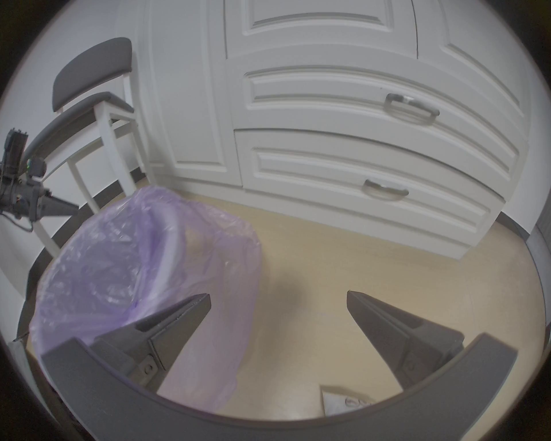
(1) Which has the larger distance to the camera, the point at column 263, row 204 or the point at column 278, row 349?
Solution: The point at column 263, row 204 is further away.
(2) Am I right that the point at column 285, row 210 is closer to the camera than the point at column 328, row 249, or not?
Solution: no
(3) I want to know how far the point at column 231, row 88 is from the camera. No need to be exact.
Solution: 28 centimeters or so.
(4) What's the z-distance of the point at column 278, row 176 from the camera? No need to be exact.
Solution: That's 40 centimeters.
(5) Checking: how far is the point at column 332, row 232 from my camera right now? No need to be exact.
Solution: 42 centimeters, roughly.
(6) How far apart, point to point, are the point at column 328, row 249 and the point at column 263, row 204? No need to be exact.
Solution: It comes to 25 centimeters.
